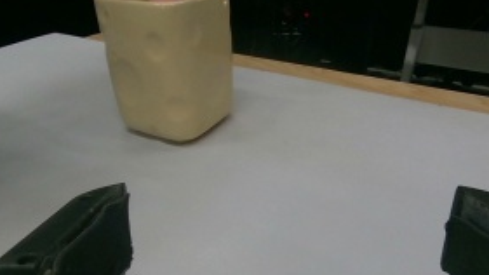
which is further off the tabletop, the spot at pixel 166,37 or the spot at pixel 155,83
The spot at pixel 166,37.

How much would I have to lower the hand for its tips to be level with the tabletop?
0.087 m.

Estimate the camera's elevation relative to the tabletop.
0.159 m.

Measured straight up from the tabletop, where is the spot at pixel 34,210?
0.000 m.

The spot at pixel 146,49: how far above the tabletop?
0.080 m.

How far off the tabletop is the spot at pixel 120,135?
0.000 m.

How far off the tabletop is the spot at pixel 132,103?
0.033 m.

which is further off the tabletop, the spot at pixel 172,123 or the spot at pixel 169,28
The spot at pixel 169,28.

